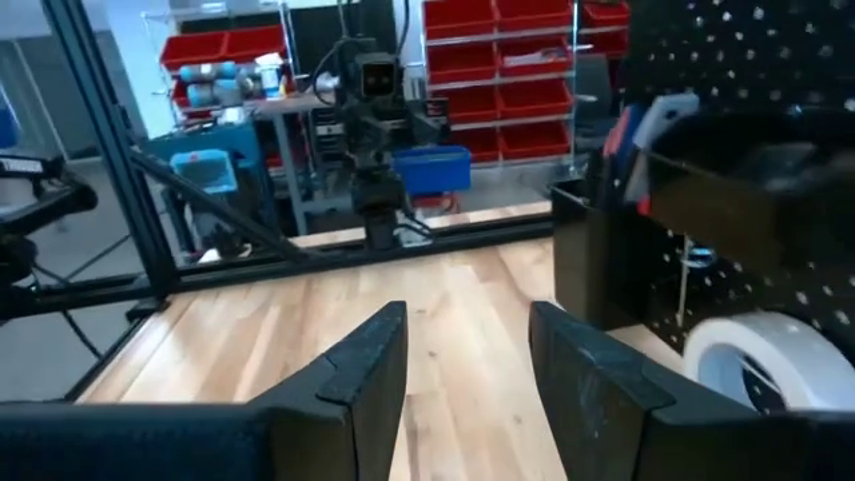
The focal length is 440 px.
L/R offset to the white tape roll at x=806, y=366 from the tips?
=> 215 mm right
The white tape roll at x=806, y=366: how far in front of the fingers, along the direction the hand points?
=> 119 mm
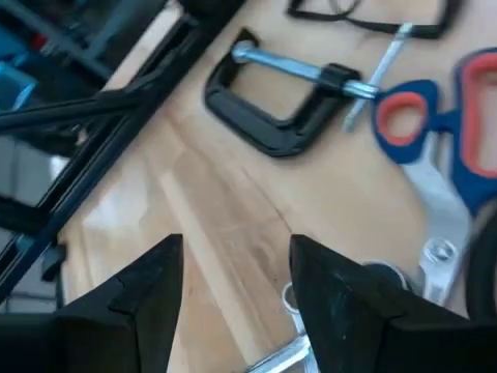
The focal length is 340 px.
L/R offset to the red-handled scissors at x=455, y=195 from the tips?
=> 115 mm right
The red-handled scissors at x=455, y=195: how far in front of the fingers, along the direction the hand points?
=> 59 mm
